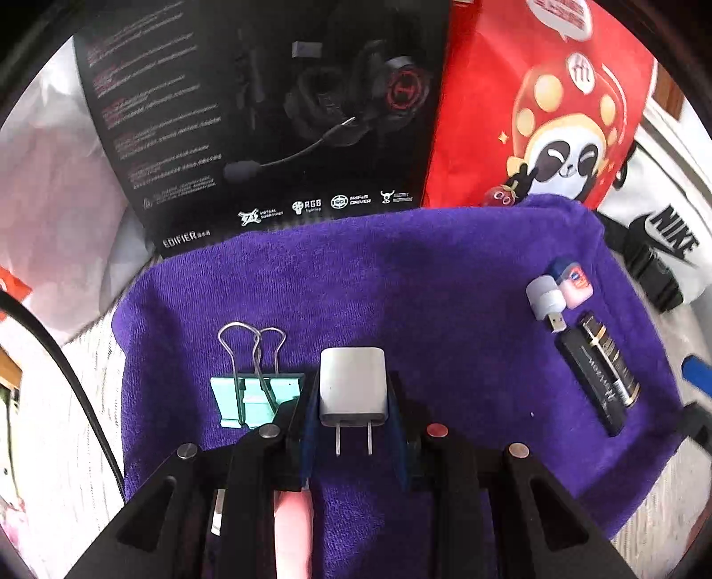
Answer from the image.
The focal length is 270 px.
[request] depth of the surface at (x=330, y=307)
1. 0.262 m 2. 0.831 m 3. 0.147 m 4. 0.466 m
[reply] 3
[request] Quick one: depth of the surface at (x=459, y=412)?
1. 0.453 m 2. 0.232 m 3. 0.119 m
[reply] 3
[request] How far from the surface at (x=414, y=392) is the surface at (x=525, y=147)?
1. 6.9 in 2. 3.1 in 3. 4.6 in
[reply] 1
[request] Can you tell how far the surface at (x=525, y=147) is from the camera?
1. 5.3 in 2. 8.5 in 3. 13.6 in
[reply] 1
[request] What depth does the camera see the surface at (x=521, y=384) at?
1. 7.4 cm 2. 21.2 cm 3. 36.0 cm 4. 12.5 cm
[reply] 4
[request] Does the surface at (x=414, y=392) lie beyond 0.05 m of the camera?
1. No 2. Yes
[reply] 2
